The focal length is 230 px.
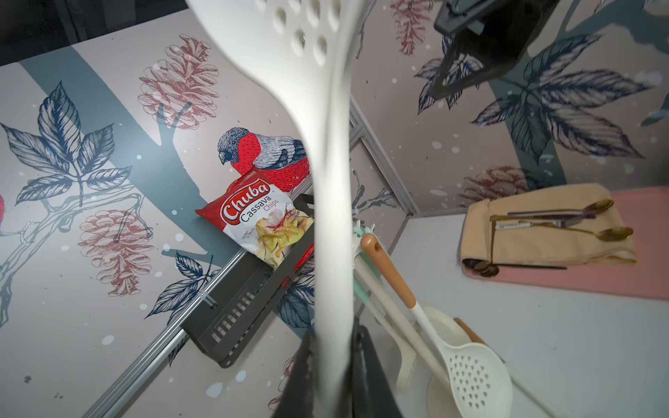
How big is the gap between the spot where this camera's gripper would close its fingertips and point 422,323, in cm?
29.6

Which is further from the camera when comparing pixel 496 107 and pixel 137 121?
pixel 496 107

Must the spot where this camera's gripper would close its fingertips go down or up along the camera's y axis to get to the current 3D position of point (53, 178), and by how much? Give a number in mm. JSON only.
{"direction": "up", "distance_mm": 94}

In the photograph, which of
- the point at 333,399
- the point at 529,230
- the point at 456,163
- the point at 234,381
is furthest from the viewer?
the point at 456,163

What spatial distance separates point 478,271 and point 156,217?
2.587 ft

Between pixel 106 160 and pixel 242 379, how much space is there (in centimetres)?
56.4

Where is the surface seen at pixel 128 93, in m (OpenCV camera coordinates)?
(-0.450, -0.228, 0.516)

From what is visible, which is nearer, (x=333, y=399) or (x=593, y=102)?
(x=333, y=399)

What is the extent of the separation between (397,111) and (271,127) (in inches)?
17.03

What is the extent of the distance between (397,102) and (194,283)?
77.7 cm

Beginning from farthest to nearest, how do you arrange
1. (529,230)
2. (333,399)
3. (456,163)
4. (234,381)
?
(456,163) → (529,230) → (234,381) → (333,399)

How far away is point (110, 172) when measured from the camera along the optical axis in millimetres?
486

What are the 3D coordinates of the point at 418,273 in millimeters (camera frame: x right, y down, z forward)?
(277, 207, 755)

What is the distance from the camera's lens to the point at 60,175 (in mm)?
440

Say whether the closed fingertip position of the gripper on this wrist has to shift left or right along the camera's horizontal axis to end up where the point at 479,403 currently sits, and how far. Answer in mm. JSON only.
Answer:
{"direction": "right", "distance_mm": 221}

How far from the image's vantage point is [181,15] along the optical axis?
59.7 cm

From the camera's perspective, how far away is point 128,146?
50.7 cm

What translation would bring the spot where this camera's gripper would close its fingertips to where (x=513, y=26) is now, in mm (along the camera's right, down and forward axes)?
(171, -208, 127)

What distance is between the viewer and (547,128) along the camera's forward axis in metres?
0.620

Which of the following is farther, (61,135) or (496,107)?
(496,107)

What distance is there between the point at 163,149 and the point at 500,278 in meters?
0.859

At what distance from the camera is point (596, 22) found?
47.1 cm

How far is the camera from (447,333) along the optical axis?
17.46 inches

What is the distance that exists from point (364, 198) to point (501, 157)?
1.544 ft

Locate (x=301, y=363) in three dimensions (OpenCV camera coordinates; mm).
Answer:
(-10, 46, 73)

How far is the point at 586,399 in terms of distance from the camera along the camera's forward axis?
36.8cm

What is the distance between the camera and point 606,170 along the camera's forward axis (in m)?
0.608
